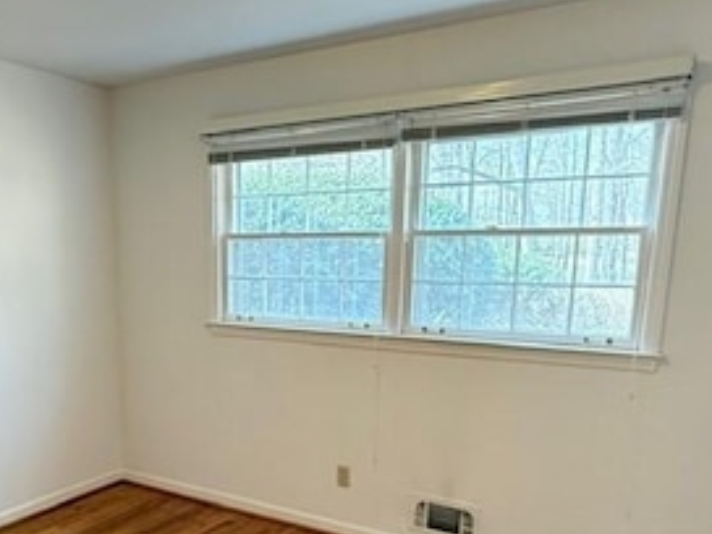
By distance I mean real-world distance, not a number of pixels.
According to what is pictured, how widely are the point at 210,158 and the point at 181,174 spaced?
0.22 meters

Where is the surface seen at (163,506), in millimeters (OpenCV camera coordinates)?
(-1116, 1386, 3693)

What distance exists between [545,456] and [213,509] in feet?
6.08

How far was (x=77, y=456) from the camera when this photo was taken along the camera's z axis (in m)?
3.77

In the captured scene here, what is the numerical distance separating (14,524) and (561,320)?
113 inches

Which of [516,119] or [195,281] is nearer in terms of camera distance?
[516,119]

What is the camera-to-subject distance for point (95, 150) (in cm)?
395

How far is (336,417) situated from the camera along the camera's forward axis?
3417 millimetres

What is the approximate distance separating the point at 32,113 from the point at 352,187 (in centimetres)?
169

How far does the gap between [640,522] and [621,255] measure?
1.05m

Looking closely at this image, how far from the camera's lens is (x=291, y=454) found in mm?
3535

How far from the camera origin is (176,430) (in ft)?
12.8

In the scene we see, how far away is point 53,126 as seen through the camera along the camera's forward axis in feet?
12.0

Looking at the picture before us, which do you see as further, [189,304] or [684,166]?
[189,304]

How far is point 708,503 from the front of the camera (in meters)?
2.69

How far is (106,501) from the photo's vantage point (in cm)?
373

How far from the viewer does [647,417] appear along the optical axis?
9.17 ft

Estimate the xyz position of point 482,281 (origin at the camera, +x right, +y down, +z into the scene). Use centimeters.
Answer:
(52, 9, 312)

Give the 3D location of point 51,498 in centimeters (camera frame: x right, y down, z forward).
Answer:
(-174, 132, 356)

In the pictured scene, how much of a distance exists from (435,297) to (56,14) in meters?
1.94

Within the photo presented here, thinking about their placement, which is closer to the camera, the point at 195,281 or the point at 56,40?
the point at 56,40
